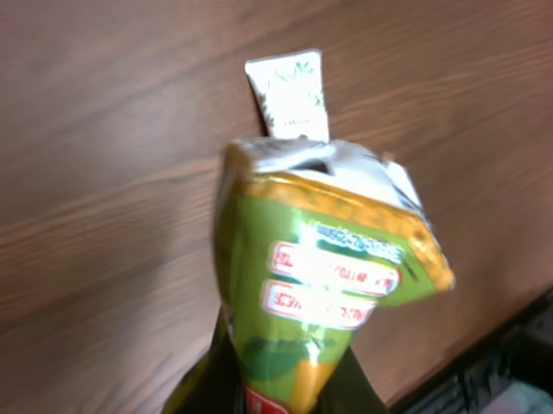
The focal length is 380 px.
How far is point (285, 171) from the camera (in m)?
0.067
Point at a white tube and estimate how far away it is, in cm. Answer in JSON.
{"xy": [285, 75], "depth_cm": 36.5}
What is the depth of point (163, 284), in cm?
34.8
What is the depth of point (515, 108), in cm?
52.3
